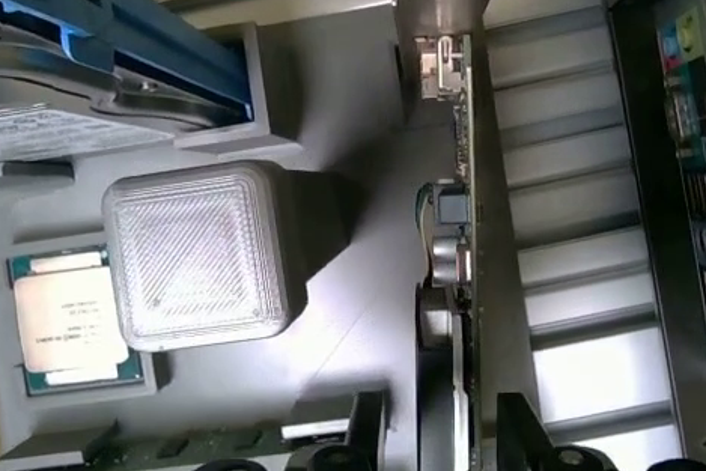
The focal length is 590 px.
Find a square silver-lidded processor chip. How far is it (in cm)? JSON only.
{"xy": [68, 325], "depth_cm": 22.2}
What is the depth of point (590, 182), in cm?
23.1
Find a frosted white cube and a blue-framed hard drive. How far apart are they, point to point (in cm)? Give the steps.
Frosted white cube: pixel (205, 258), depth ≈ 8.9 cm
Blue-framed hard drive: pixel (51, 48), depth ≈ 10.7 cm
Offset across the image ≈ 5.0 cm
Depth offset = 10.7 - 8.9 = 1.8 cm
Total distance = √(offset across the image² + depth offset²) = √(5.0² + 1.8²) = 5.3 cm
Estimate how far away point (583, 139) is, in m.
0.23
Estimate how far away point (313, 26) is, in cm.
23.3
